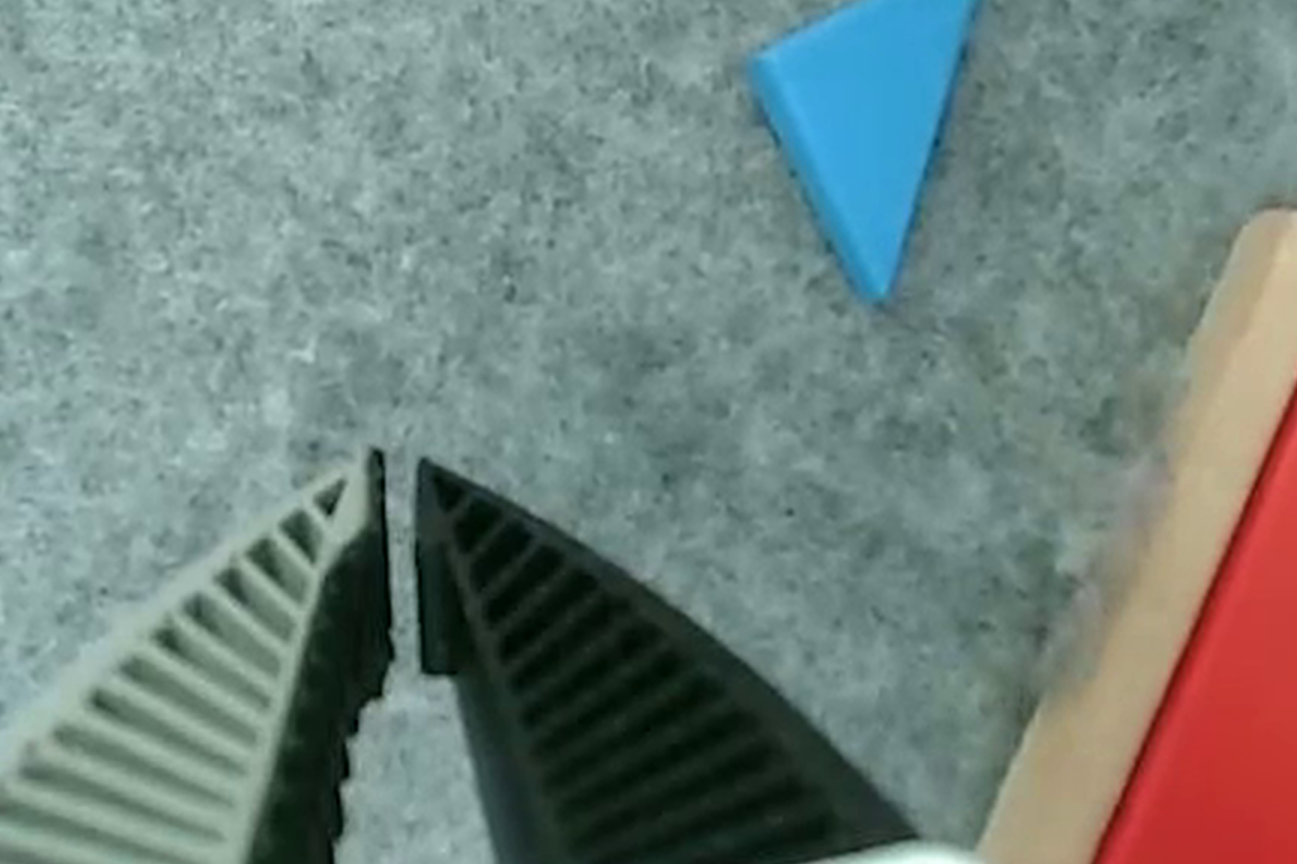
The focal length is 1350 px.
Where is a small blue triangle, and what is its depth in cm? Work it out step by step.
Location: (880, 139)
Edge pixels: (749, 66), (942, 123)
Size in pixels = sqrt((942 - 749)^2 + (123 - 66)^2) = 201 px
True size: about 2.5 cm
Depth = focal length * true size / size in pixels = 1350 * 2.5 / 201 = 16.8 cm
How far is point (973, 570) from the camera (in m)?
0.175
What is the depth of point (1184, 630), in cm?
17.2
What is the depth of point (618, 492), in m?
0.173
